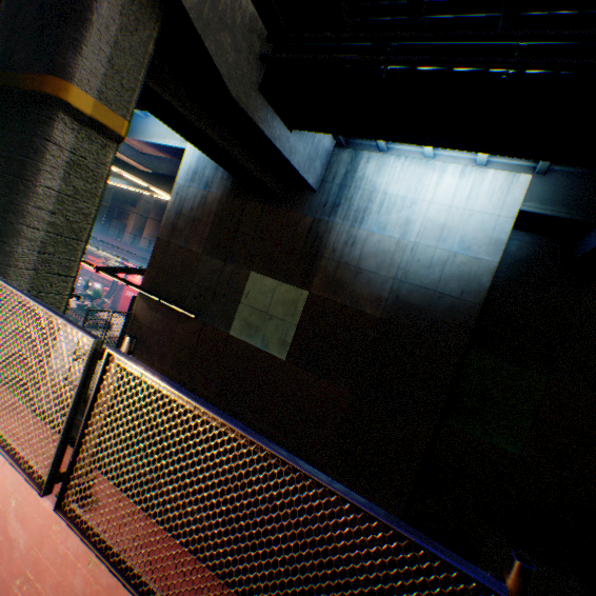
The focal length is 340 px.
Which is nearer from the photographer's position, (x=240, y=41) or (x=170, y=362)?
(x=240, y=41)

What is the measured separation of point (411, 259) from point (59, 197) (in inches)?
417

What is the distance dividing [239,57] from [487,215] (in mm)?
9040

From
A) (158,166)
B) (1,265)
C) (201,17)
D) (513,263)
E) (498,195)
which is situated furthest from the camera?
(158,166)

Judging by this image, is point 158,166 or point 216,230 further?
point 158,166

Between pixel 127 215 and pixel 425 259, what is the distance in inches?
2703

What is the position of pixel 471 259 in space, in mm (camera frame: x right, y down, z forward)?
(5882, -1304, 11606)

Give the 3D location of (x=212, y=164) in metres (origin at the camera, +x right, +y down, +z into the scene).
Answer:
(-4.26, -6.59, 16.64)

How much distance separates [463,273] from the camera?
1165 cm

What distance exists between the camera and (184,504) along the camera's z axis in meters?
12.5

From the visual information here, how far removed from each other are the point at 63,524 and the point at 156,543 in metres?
0.64

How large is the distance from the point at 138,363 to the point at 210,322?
45.7ft

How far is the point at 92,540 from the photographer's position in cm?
210

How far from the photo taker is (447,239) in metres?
12.0

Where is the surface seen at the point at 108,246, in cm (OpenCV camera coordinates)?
(-1392, -375, 2451)

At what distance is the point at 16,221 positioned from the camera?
6047 millimetres

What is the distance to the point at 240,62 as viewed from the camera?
8407 mm

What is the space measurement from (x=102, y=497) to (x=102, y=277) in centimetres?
3986

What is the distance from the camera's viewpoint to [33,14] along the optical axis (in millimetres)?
6341

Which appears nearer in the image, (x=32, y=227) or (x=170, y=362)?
(x=32, y=227)

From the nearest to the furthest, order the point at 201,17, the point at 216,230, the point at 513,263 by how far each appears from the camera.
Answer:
the point at 201,17 < the point at 513,263 < the point at 216,230

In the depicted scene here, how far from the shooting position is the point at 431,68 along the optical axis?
7.20m

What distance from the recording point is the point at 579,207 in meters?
10.6
